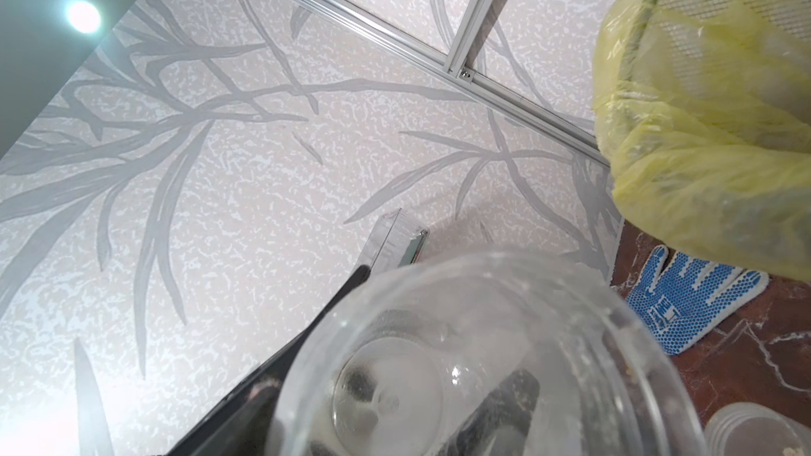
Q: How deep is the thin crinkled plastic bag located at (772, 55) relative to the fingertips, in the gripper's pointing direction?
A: About 17.5 cm.
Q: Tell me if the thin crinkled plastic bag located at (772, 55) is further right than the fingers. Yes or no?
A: Yes.
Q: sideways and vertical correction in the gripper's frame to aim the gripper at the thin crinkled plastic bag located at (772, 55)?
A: Right: 21.1 cm / up: 6.4 cm.
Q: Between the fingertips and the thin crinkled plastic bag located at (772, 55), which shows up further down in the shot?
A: The fingertips.
